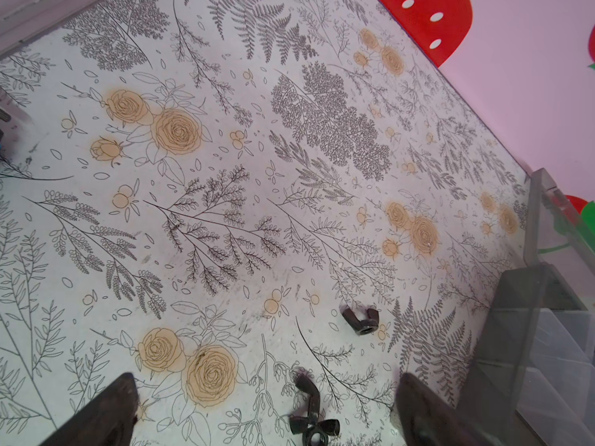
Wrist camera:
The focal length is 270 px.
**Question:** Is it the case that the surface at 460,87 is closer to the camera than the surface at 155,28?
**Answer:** no

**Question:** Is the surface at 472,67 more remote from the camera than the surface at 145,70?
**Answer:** yes

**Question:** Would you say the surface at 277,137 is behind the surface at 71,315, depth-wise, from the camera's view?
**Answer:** yes

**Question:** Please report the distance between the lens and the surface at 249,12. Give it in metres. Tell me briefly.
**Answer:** 0.286 meters.

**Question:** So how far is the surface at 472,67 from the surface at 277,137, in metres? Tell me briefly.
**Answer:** Looks like 0.357 meters.

